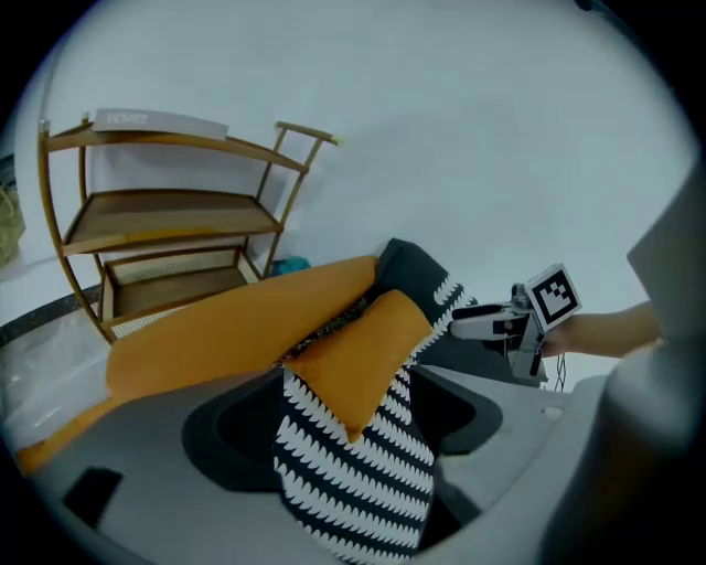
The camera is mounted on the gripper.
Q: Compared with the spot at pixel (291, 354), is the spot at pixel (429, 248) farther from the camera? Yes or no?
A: Yes.
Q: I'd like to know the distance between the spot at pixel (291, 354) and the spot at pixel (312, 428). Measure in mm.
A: 144 mm.
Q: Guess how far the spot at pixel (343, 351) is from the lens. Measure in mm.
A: 289 mm.
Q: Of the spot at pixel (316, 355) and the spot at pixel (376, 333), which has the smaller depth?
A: The spot at pixel (316, 355).
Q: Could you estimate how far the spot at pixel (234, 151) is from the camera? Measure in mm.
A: 268 mm.
